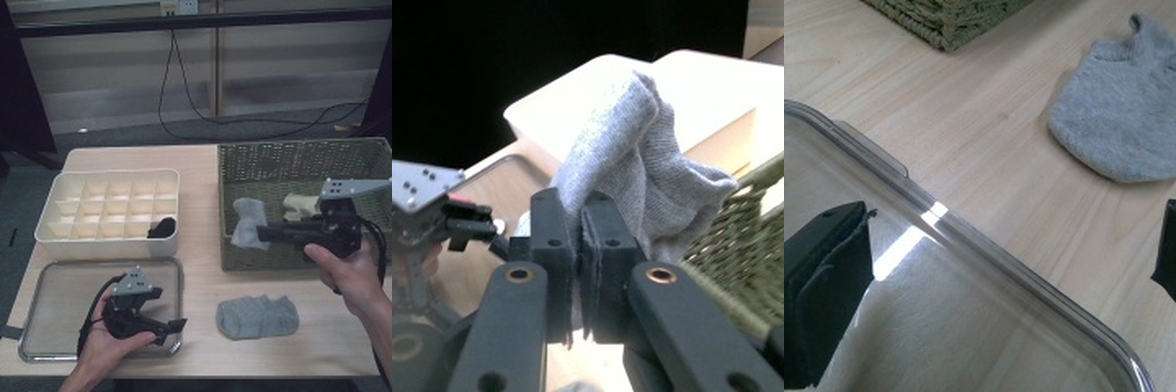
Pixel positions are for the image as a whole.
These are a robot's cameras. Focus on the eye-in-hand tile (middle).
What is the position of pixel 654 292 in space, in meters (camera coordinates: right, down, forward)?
(0.012, 0.018, 0.068)

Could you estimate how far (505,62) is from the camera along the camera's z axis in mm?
1289

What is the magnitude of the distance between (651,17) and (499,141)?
0.825m

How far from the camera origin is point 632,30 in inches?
60.34

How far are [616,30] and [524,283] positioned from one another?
62.68 inches

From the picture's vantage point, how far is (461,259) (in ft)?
1.367

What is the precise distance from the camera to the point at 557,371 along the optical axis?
0.290 meters

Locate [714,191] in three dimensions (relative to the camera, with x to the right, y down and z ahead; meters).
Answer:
(0.047, -0.002, 0.143)

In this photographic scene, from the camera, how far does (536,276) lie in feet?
0.226

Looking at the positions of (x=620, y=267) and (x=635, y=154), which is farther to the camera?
(x=635, y=154)

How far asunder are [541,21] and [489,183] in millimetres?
993

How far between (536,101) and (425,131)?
86.1 centimetres

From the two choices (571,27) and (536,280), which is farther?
(571,27)

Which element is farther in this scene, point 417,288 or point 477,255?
point 477,255

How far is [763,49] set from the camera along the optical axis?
195.3 cm

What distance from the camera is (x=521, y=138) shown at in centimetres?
49.9

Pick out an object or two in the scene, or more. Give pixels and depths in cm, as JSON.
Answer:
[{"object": "tray", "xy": [507, 183], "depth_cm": 51.2}, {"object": "grey knitted sock", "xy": [639, 163], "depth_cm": 12.5}]

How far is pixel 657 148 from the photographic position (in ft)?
0.433
